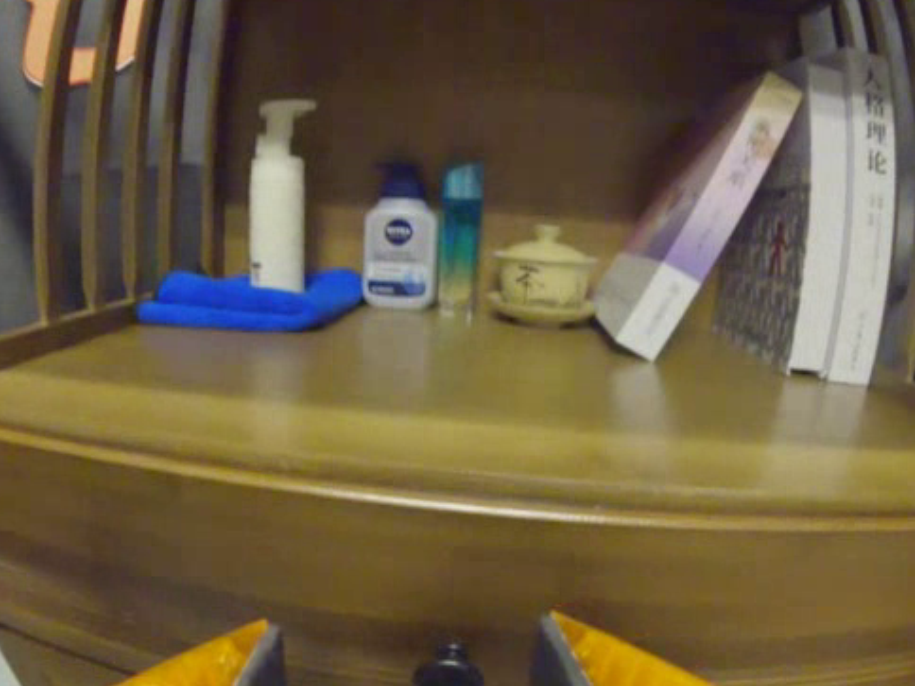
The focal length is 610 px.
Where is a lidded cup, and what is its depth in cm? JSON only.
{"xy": [543, 276], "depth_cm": 42.7}
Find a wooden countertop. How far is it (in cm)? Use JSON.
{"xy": [486, 428], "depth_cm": 23.8}
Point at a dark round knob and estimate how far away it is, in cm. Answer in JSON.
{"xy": [445, 673], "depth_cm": 19.0}
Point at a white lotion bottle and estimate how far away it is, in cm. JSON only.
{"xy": [397, 246], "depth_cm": 48.6}
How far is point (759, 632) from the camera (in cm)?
18.0
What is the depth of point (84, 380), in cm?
27.4
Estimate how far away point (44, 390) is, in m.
0.255
